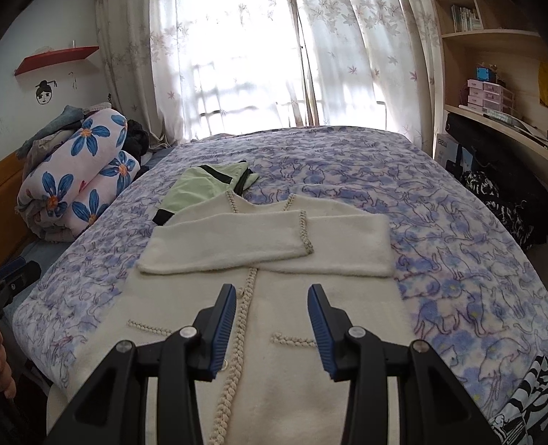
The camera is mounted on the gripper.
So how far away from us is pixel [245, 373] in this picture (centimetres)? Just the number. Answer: 23.4
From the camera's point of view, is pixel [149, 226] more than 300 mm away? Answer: yes
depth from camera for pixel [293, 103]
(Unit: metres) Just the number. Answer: 1.295
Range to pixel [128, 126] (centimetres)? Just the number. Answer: 108.7
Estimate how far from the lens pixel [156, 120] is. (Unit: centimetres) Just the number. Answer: 130.2
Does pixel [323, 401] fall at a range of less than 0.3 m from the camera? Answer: yes
